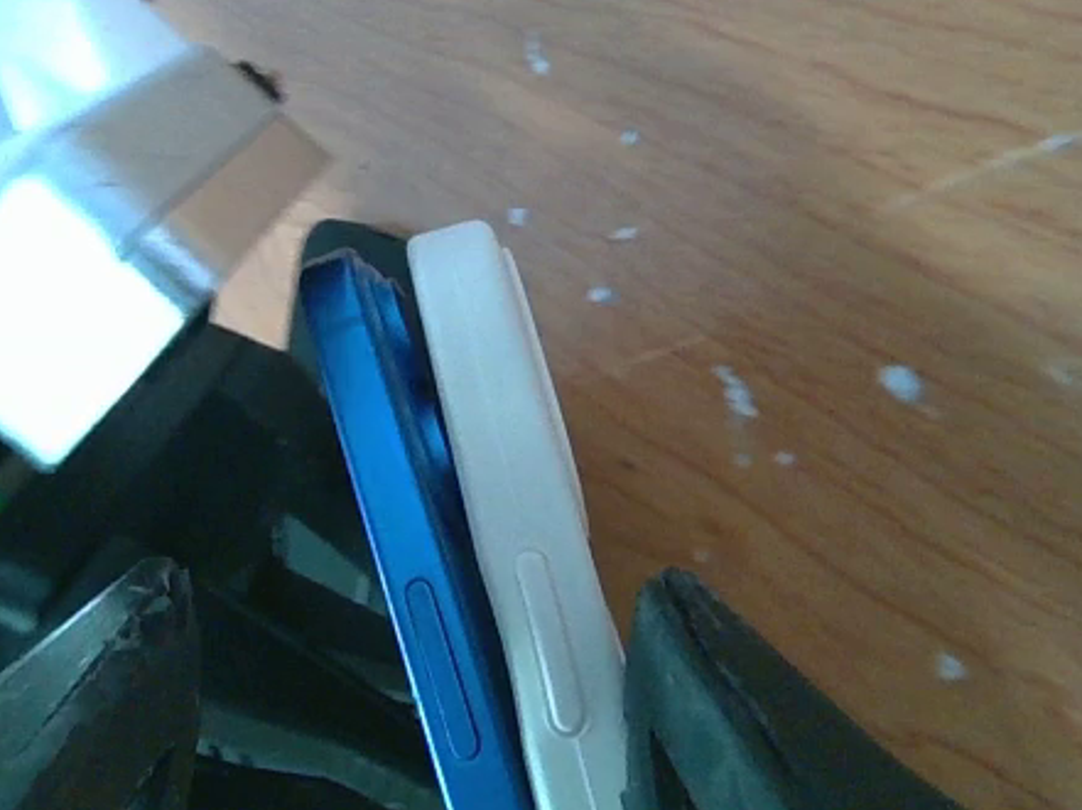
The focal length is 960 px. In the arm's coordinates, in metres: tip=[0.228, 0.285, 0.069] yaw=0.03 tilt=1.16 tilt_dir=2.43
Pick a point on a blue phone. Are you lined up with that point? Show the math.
Blue phone: pixel (430, 600)
Where the gripper would land if it went straight down: (440, 597)
Offset right in the picture ≈ -0.001 m
Offset up in the picture ≈ -0.001 m
Picture right, in the arm's axes = (cos(yaw), sin(yaw)) = (cos(0.03), sin(0.03)) = (1.000, 0.030)
Picture up, in the arm's axes = (-sin(yaw), cos(yaw)) = (-0.030, 1.000)
Move = offset right × picture right + offset up × picture up = -0.001 × (1.000, 0.030) + (-0.001) × (-0.030, 1.000) = (-0.001, -0.001) m
New position = tip + move = (0.228, 0.285) + (-0.001, -0.001) = (0.227, 0.284) m
Length of the move = √((-0.001)² + (-0.001)²) = 0.001 m
Lined up (within 0.02 m)? 0.001 < 0.02, so yes
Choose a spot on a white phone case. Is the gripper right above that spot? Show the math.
White phone case: pixel (533, 501)
Where the gripper would land if it went straight down: (440, 597)
Offset right in the picture ≈ 0.003 m
Offset up in the picture ≈ 0.009 m
Picture right, in the arm's axes = (cos(yaw), sin(yaw)) = (cos(0.03), sin(0.03)) = (1.000, 0.030)
Picture up, in the arm's axes = (-sin(yaw), cos(yaw)) = (-0.030, 1.000)
Move = offset right × picture right + offset up × picture up = 0.003 × (1.000, 0.030) + 0.009 × (-0.030, 1.000) = (0.003, 0.009) m
New position = tip + move = (0.228, 0.285) + (0.003, 0.009) = (0.231, 0.294) m
Length of the move = √(0.003² + 0.009²) = 0.009 m
Lined up (within 0.02 m)? 0.009 < 0.02, so yes
